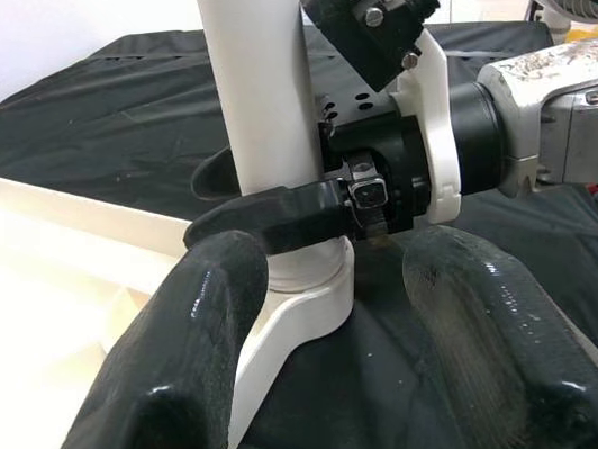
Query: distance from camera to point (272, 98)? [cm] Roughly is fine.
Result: 17
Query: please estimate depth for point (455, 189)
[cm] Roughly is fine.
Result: 18
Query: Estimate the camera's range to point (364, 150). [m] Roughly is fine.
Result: 0.18
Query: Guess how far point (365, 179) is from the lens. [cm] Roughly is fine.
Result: 17
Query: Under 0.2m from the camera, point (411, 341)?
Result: Nope.
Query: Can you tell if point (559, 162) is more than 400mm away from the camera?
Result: Nope.
